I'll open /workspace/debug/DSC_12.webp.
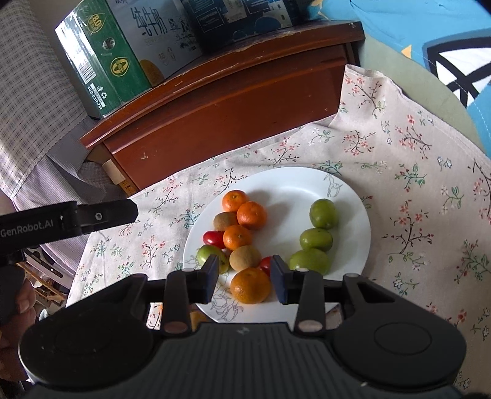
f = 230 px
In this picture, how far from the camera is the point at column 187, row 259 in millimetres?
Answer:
255 mm
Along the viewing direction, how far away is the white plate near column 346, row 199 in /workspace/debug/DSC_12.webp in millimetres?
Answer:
226 mm
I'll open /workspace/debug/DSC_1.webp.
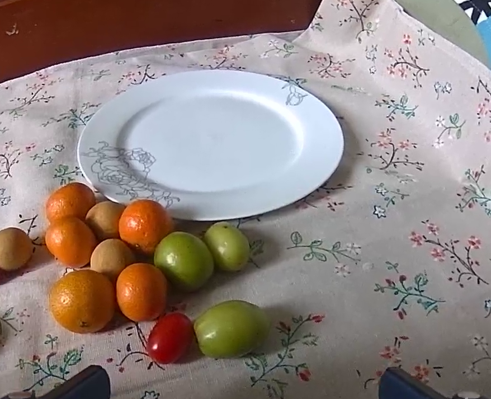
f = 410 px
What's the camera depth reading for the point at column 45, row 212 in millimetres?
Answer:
272 mm
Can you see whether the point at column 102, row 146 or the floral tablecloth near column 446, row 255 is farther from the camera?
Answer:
the point at column 102, row 146
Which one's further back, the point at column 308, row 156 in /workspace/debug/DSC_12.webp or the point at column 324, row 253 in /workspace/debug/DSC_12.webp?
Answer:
the point at column 308, row 156 in /workspace/debug/DSC_12.webp
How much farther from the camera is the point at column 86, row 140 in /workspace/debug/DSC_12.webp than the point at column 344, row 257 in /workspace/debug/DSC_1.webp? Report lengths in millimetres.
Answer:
81 mm
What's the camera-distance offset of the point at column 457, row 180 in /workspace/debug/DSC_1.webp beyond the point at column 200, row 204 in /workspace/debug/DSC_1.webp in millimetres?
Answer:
49 mm
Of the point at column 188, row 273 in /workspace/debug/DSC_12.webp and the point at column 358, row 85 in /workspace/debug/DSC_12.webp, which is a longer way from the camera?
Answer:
the point at column 358, row 85 in /workspace/debug/DSC_12.webp
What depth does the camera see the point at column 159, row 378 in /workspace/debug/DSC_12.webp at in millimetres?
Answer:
37 mm
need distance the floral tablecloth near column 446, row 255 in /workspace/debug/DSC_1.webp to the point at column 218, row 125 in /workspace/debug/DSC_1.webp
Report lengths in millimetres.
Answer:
206 mm
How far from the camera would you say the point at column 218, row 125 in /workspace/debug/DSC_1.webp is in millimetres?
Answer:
347 mm
